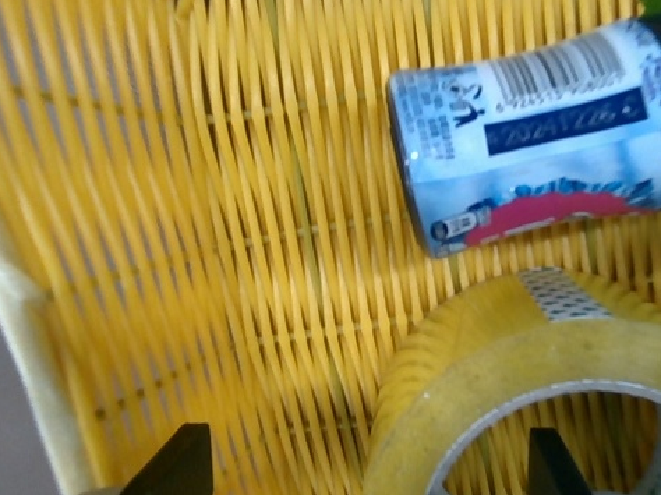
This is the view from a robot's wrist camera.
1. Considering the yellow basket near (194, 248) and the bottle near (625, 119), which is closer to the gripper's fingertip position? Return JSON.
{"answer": "yellow basket"}
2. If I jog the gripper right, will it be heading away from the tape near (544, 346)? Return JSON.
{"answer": false}
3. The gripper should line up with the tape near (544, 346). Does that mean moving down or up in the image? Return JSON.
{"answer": "up"}
